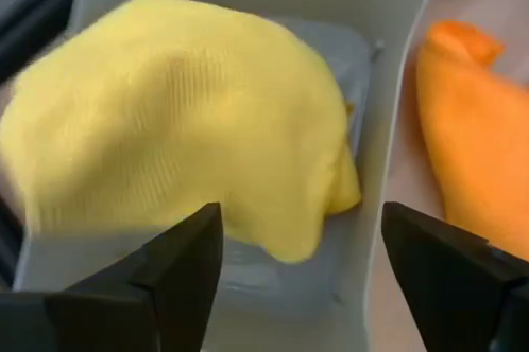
If the orange towel at pixel 516,138 gets towed away from the middle of the image, which side goes first, right or left?
=> Right
If you guide a person facing the camera toward the orange towel at pixel 516,138 by clock directions, with 12 straight ahead, is it closer to 9 o'clock or 3 o'clock?
=> 9 o'clock
Would cropping away the left half of this picture keep the part of the yellow towel at pixel 176,113 in view?
=> No
